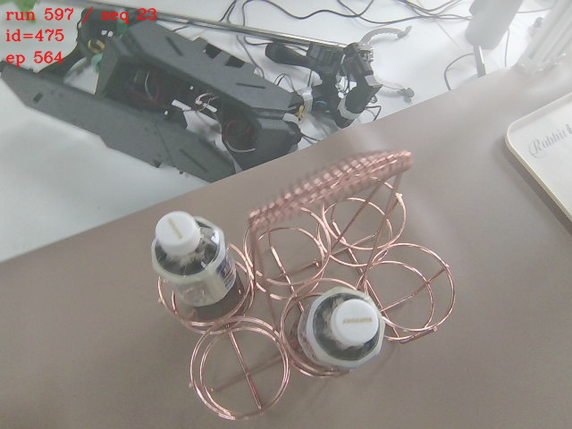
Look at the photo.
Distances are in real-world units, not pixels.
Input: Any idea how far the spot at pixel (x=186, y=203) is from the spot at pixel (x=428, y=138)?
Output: 35.7 centimeters
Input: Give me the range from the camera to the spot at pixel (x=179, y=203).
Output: 58.0 centimeters
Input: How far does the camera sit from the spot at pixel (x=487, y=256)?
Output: 52.0 centimeters
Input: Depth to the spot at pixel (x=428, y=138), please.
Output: 59.8 centimeters
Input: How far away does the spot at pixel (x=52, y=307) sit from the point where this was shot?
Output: 51.9 centimeters
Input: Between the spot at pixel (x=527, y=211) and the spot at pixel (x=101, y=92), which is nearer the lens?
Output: The spot at pixel (x=527, y=211)
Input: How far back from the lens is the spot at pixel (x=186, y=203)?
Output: 58.0 centimeters
